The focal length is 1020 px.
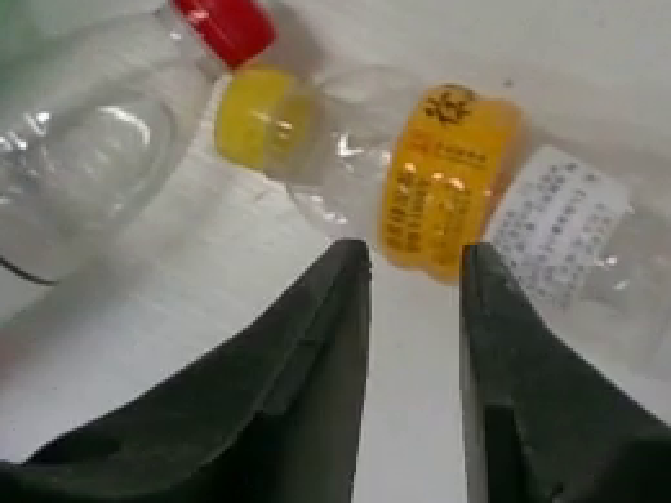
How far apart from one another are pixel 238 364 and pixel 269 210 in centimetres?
24.1

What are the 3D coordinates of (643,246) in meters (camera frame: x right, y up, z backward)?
(0.080, 0.001, -0.259)

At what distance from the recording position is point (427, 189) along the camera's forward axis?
274 millimetres

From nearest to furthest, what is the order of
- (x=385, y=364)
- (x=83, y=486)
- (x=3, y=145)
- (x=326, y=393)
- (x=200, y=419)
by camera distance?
(x=83, y=486)
(x=200, y=419)
(x=326, y=393)
(x=3, y=145)
(x=385, y=364)

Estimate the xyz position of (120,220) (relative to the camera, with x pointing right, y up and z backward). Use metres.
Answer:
(-0.067, 0.010, -0.329)

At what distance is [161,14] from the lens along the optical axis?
1.007ft

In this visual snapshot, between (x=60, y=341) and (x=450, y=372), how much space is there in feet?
0.425

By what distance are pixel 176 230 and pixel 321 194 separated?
60mm

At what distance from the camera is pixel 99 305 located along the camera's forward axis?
1.147 feet

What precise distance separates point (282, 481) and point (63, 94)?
0.769 ft

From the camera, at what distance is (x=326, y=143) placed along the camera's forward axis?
12.01 inches

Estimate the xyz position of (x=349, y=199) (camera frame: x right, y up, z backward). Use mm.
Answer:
(5, 16, -304)

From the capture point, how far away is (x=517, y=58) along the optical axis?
0.323 meters

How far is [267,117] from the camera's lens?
0.993ft

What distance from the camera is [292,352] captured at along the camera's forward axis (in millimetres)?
106

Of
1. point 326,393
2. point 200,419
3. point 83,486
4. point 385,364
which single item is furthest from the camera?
point 385,364

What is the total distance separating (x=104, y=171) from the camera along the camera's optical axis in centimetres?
31.6

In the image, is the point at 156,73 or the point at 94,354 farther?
the point at 94,354

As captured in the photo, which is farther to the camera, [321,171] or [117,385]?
[117,385]

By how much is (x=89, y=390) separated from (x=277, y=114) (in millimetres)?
116

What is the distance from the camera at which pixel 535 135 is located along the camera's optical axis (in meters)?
0.321

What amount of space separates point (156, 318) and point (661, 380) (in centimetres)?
16.4
